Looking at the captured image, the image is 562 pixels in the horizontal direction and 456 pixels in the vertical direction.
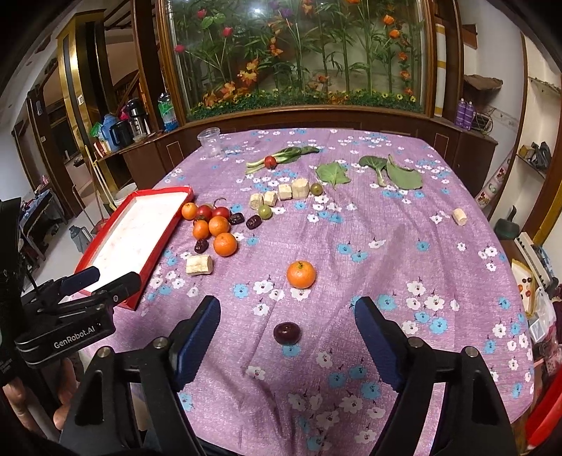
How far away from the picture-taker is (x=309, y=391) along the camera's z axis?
163 millimetres

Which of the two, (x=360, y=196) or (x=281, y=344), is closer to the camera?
(x=281, y=344)

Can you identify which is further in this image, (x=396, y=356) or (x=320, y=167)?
(x=320, y=167)

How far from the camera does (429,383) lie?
0.048 m

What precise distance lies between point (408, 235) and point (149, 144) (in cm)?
172.2

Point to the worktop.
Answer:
[403, 225]

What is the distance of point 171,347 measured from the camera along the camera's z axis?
6.8cm

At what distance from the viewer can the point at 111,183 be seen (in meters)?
1.628

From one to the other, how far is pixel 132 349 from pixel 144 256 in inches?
7.17

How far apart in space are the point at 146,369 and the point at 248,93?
62.73 inches

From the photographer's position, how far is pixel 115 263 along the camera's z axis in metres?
0.326

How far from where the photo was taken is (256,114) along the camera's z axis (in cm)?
126.2

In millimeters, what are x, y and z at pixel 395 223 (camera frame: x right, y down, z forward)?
(188, -31, 340)

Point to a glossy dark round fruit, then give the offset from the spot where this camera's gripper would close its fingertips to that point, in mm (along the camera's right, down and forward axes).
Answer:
(286, 332), offset (-1, 58, 81)

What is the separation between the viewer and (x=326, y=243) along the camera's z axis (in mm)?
322

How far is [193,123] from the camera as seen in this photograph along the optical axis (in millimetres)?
1314

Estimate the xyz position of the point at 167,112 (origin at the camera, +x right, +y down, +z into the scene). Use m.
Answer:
(-0.892, -0.963, 1.214)

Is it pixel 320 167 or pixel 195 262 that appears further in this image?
pixel 320 167

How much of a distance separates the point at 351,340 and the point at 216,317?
0.544 feet
